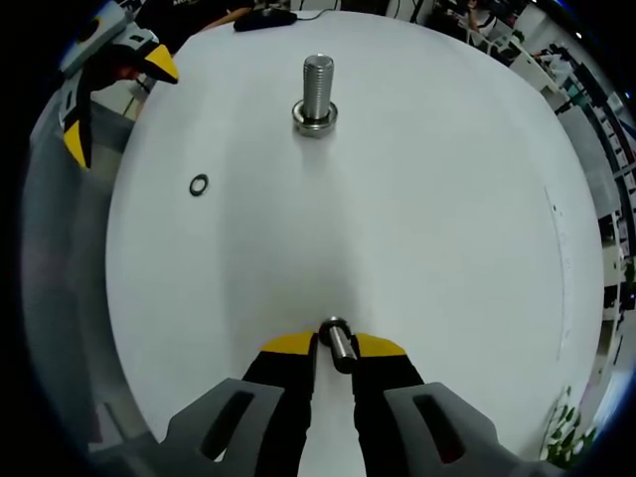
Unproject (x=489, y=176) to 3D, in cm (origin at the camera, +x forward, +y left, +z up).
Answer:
(16.5, -17.4, 7.0)

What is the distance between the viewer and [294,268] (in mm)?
136

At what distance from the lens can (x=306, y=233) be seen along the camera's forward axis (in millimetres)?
141

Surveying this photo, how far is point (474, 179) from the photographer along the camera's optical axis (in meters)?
0.162

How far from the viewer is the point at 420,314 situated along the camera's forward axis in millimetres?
135

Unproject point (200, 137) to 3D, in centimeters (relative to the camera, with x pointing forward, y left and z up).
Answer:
(15.0, 11.4, 9.6)

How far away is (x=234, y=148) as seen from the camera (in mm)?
150

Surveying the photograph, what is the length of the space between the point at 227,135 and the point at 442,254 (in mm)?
203

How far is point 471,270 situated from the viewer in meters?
0.144

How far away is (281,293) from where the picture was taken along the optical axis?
132 mm

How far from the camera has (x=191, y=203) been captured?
0.139 meters

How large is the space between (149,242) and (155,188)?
0.050 meters

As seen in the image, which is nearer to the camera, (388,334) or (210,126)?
(388,334)

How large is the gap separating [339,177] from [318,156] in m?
0.024

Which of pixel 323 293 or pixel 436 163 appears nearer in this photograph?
pixel 323 293

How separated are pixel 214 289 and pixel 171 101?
0.233m
